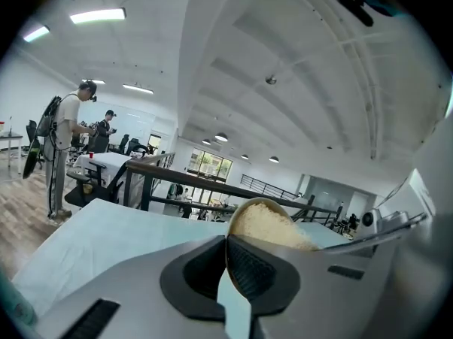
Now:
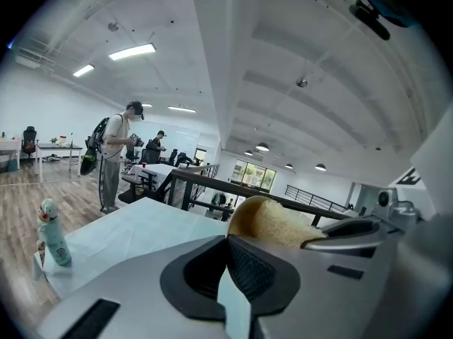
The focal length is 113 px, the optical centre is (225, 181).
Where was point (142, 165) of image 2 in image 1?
[89, 155]
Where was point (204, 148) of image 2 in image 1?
[159, 134]
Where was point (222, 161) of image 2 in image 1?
[178, 149]
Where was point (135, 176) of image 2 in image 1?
[82, 168]
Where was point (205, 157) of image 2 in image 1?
[159, 144]
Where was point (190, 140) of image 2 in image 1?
[143, 124]
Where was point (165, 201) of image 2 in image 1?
[120, 200]
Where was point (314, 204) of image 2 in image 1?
[268, 192]
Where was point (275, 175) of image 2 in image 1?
[231, 165]
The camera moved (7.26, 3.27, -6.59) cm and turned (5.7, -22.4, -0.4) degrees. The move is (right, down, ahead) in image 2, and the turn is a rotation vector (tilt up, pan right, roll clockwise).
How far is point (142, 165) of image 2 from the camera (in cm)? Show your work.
In image 1: (89, 155)
Lens distortion: too large to triangulate
Depth by eye ≈ 163.2 cm
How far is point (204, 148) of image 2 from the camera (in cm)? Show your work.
In image 1: (159, 134)
Lens distortion: too large to triangulate
Depth by eye ≈ 521.0 cm
